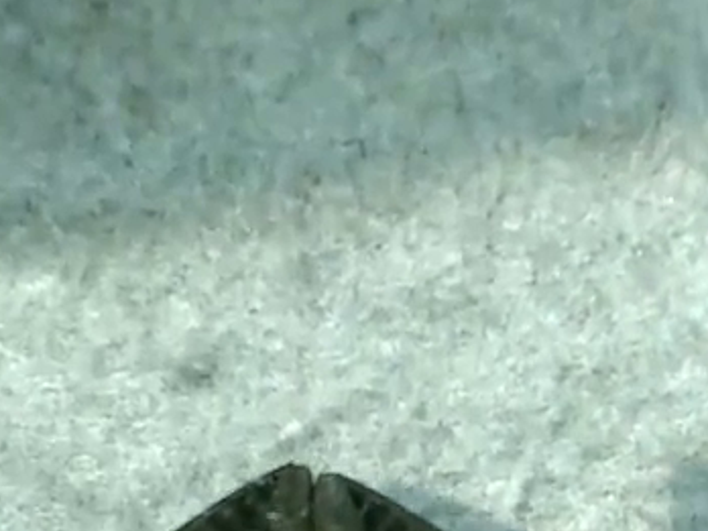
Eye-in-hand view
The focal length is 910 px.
**Question:** What's the range from the camera to the point at column 306, row 112?
a) 0.081m b) 0.140m
**Answer:** b)

**Question:** How far apart, point to point, are the point at column 505, row 348 and the point at column 263, row 285?
a) 0.055m b) 0.039m c) 0.027m d) 0.019m
**Answer:** b)

**Question:** What's the depth to the point at column 558, row 511?
a) 0.204m b) 0.067m c) 0.097m d) 0.141m
**Answer:** d)

